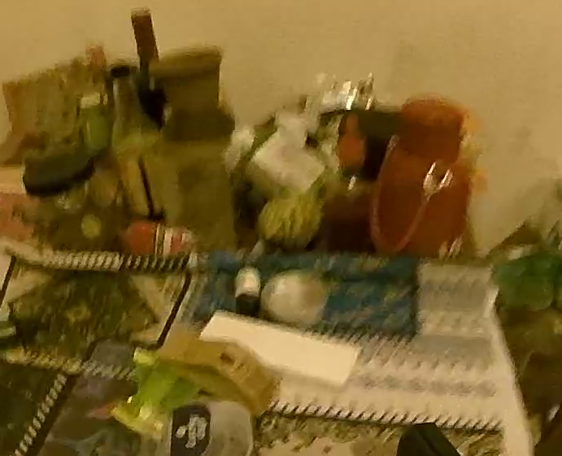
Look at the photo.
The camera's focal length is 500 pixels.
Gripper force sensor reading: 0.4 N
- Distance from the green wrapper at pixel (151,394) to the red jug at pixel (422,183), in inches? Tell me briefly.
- approx 12.8 inches
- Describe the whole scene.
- A blurry, warmly lit view shows a cluttered surface covered with patterned cloth against a plain wall. Many items are crowded together at the back, including a large reddish container on the right. Nearer the camera are a flat white rectangle, a tan object and something bright green.
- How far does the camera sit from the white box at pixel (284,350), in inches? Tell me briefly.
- Roughly 18.5 inches from the viewpoint.
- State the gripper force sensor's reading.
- The gripper force sensor reads 0.4 N.
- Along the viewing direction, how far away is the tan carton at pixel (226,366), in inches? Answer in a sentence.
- Its depth is about 16.7 inches.
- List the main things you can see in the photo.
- Red container, patterned cloth, white rectangle, tan object, bright green item, assorted clutter
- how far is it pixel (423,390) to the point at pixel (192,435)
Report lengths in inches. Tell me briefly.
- Close to 8.6 inches.
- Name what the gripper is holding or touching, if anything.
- Nothing that can be clearly seen
